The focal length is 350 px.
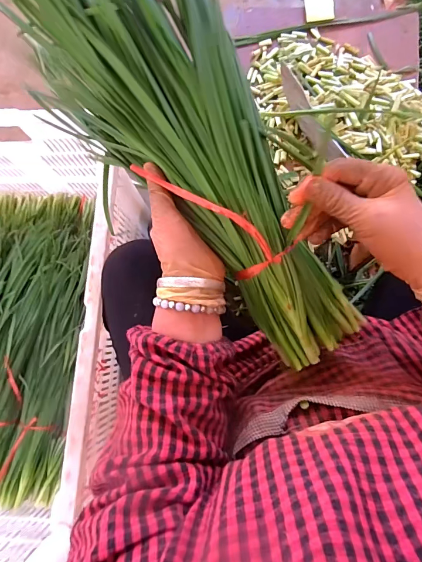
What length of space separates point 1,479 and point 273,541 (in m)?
0.631

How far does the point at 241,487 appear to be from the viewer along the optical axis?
23.4 centimetres

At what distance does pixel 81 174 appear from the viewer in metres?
0.729

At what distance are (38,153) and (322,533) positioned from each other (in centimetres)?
72.2

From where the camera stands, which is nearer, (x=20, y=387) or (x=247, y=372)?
(x=247, y=372)

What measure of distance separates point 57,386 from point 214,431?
17.41 inches

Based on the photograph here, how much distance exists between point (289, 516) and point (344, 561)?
34mm

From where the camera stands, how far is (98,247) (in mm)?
518

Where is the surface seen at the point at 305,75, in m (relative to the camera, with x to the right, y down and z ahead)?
(0.165, -0.357, 0.555)

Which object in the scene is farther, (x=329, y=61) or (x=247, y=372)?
(x=329, y=61)

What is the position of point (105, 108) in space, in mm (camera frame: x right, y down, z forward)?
(-102, -170, 325)

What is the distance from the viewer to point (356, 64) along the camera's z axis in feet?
1.803

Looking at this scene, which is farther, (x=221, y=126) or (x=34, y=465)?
(x=34, y=465)

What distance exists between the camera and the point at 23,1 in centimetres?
28.6

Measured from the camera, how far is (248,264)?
341 mm

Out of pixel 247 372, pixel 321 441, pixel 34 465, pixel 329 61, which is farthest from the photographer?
pixel 34 465

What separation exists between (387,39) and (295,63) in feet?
0.613

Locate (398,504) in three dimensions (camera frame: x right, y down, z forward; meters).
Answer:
(0.106, 0.123, 0.207)

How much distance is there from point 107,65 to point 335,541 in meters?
0.358

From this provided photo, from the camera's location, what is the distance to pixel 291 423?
322 millimetres

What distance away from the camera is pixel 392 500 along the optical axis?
0.687 ft

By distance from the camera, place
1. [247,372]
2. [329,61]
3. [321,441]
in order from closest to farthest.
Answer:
[321,441]
[247,372]
[329,61]

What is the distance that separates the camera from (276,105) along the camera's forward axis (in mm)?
562
